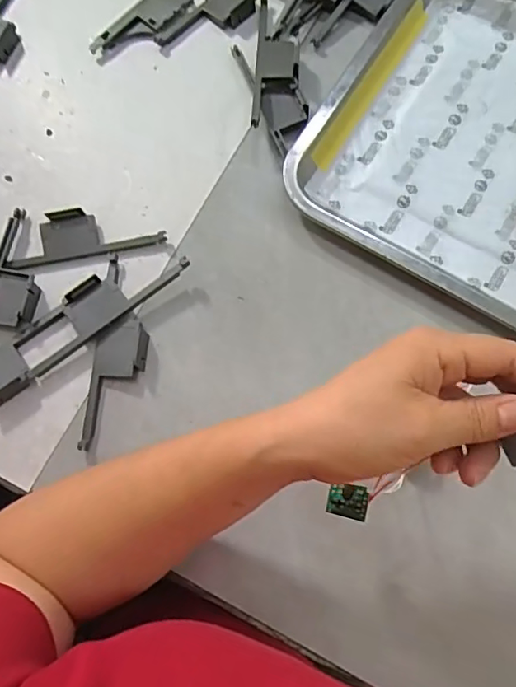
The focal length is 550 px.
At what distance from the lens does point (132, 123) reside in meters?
0.448

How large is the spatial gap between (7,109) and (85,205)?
0.386 feet

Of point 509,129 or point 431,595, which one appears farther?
point 509,129

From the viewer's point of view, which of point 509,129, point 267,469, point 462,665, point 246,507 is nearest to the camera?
point 267,469

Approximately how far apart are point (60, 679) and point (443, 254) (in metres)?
0.348

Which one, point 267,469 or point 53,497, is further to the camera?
point 53,497

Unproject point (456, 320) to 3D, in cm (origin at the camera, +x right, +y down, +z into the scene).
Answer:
(14.1, -1.7, 39.2)

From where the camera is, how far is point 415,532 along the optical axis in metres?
0.352

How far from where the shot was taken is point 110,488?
11.27 inches

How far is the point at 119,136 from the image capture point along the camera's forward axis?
0.447 m

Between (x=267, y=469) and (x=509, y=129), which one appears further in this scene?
(x=509, y=129)

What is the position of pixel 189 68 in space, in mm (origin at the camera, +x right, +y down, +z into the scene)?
(-57, -228, 458)

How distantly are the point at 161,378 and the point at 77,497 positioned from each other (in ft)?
0.368

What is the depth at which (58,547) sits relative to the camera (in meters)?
0.285

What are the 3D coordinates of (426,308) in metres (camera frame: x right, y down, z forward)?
(0.121, -0.025, 0.395)

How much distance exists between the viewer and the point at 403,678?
1.084 ft

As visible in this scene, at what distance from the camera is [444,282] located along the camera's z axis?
377 millimetres

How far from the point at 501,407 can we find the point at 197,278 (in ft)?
0.756

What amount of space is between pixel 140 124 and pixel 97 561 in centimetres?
33.3

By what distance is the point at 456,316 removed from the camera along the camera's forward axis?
39.3 cm

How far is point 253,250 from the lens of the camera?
0.415 metres

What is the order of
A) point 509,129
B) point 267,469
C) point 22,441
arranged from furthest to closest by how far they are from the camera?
1. point 509,129
2. point 22,441
3. point 267,469

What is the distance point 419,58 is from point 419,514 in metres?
0.358
